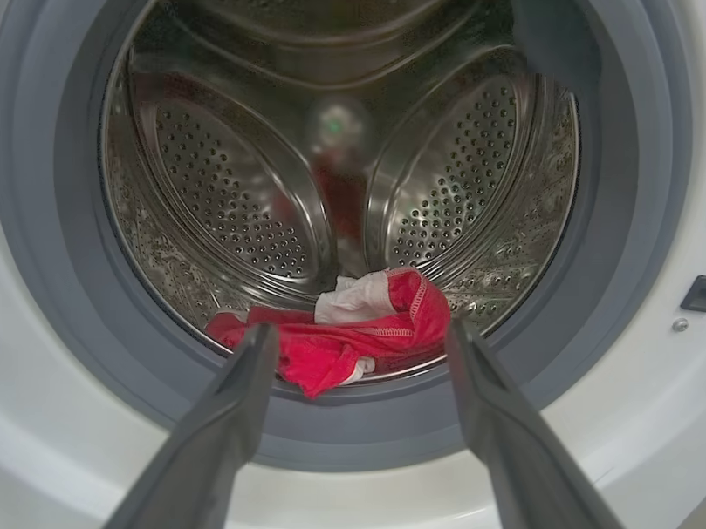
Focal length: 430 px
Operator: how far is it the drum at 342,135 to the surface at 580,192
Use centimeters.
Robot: around 35.3 cm
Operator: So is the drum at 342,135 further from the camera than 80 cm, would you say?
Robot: no
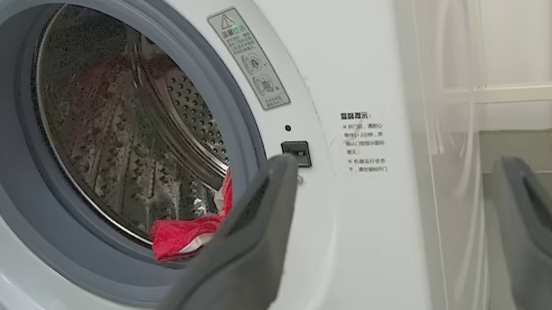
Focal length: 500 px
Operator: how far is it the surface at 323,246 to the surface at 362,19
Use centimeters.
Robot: around 20.3 cm
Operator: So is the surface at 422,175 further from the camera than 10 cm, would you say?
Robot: yes
